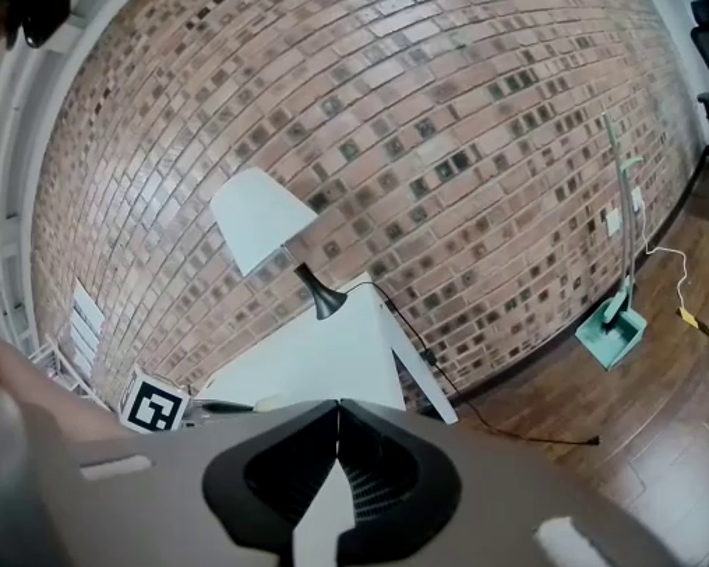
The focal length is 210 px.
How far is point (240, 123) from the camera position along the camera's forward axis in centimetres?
45.4

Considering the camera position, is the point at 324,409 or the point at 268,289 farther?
the point at 268,289

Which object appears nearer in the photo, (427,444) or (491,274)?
(427,444)

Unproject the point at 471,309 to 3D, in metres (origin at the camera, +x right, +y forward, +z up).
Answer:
(0.382, 0.646, -0.081)

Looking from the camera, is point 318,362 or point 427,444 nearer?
point 427,444

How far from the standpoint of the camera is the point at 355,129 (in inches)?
18.60

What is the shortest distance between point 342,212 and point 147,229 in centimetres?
69.5

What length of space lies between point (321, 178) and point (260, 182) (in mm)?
185

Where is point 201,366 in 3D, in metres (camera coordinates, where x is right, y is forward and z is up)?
(-0.675, 0.759, -0.363)

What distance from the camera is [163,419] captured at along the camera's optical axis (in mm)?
153

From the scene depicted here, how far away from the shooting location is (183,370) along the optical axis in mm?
775

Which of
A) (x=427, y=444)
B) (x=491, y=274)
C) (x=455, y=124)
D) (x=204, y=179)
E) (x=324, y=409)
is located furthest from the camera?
(x=491, y=274)

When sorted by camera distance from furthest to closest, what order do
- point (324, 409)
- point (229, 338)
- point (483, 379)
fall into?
point (483, 379)
point (229, 338)
point (324, 409)

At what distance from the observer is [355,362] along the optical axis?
289 millimetres

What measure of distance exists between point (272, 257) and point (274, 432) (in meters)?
0.584

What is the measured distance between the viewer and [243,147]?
0.478 meters

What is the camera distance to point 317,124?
1.530 feet

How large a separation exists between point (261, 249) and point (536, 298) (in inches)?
34.26

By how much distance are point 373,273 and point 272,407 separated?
433 mm

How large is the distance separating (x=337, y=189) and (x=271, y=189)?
193 millimetres

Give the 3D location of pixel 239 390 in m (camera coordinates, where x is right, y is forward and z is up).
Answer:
(-0.290, 0.451, -0.269)

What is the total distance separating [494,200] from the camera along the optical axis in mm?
525

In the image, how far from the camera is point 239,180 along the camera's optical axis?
35.6 cm
